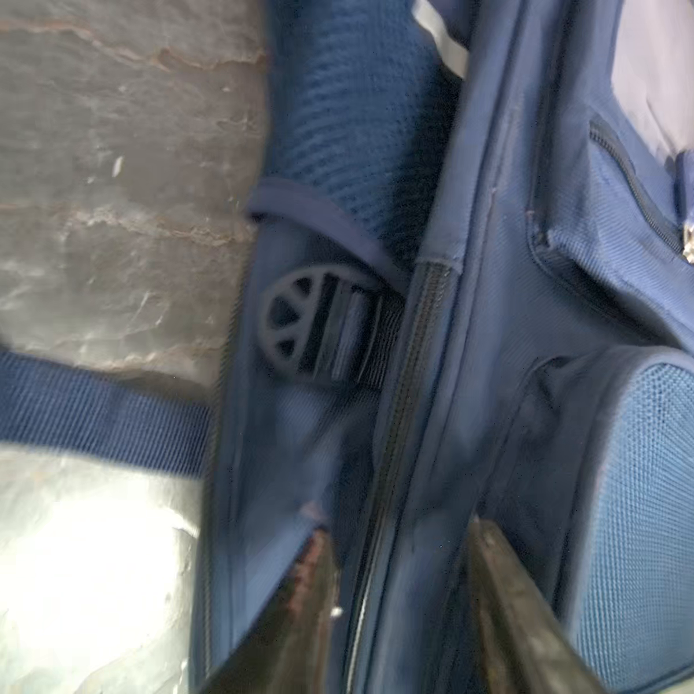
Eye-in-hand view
For alignment with the black buckle at (306,327), the direction of travel is left.
In the wrist view, the vertical jog that puts the tool tip in line with the black buckle at (306,327) is 3.5 cm up.
Compared with the fingertips, the loose bag strap at (29,390) sits off to the side by 10.6 cm left.
